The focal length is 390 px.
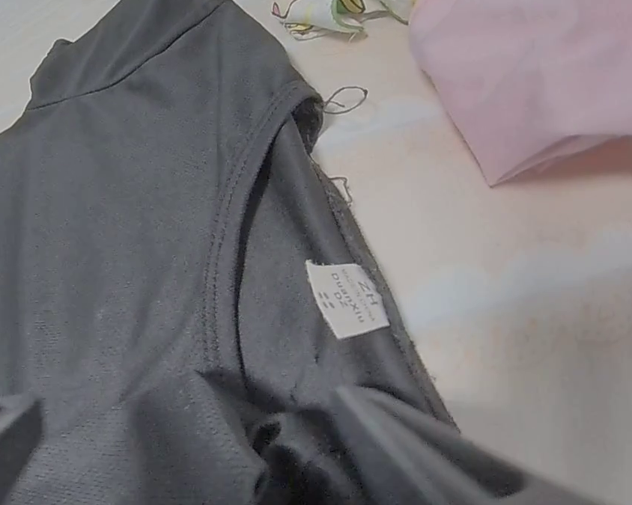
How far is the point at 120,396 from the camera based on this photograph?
12.2 cm

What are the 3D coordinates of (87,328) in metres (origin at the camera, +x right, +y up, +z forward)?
(-0.090, -0.033, 0.138)

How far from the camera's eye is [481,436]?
10.6 cm

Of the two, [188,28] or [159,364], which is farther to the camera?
[188,28]

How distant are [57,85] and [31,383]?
231mm

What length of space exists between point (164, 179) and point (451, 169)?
0.400ft

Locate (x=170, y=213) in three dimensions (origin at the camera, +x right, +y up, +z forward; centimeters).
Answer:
(-6.1, 1.6, 15.7)

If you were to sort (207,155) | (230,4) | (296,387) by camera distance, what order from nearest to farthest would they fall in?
(296,387) → (207,155) → (230,4)

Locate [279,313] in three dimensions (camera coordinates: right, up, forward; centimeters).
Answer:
(-1.1, -2.0, 13.1)

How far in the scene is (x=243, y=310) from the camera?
13.4 cm

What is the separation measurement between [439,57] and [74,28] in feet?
1.241

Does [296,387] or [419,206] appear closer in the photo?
[296,387]

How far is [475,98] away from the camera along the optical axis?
12.4 cm

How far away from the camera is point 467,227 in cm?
13.4

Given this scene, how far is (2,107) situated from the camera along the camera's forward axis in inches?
10.53

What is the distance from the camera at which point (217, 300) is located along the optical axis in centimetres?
13.3

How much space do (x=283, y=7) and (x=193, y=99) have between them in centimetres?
7.4

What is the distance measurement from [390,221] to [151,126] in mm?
137

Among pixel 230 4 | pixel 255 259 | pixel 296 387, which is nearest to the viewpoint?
pixel 296 387

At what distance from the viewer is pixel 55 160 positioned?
197mm

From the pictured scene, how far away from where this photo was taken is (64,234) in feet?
0.539

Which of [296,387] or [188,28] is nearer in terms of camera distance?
[296,387]

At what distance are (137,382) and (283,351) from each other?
0.171ft
